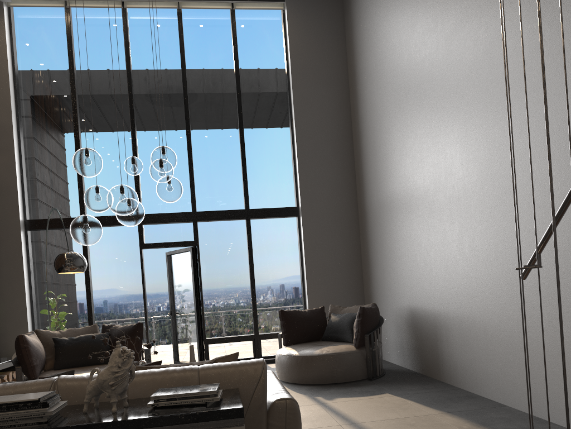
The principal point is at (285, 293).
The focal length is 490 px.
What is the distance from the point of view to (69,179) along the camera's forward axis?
7668mm

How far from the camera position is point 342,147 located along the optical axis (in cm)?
803

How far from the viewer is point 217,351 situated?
314 inches

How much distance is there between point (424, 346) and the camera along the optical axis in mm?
5875

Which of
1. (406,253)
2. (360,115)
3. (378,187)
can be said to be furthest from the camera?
(360,115)

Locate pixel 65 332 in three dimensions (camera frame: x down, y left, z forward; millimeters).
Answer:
(476, 2762, 6128)

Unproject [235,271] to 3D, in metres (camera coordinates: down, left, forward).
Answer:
(-0.38, 0.83, 8.03)

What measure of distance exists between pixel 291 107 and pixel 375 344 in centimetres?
438

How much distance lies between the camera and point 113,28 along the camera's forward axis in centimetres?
778

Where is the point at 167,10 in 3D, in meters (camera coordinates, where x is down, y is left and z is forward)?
(-4.58, 1.92, 7.90)

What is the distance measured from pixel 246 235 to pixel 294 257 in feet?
2.86

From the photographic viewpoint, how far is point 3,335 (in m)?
7.26

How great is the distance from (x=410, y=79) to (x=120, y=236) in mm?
4848

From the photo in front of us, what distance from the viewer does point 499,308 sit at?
4274 mm

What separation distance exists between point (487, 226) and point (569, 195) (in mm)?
2571

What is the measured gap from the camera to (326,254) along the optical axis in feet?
26.2

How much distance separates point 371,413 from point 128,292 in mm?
4866

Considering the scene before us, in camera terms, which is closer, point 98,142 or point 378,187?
point 378,187

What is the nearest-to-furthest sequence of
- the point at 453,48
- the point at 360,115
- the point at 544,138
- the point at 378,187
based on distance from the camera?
the point at 544,138 → the point at 453,48 → the point at 378,187 → the point at 360,115

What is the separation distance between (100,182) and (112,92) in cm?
146

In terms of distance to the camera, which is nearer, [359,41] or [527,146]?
[527,146]

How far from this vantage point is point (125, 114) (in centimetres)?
780

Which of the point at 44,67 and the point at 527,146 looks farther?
the point at 44,67
